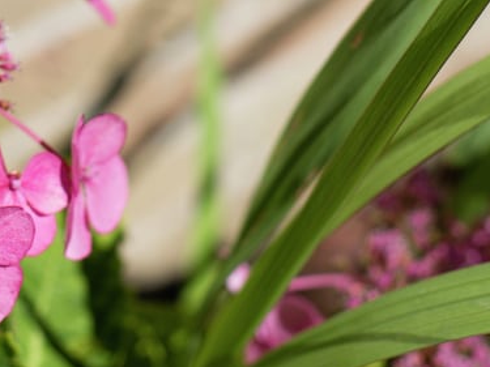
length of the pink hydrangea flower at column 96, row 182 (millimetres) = 32
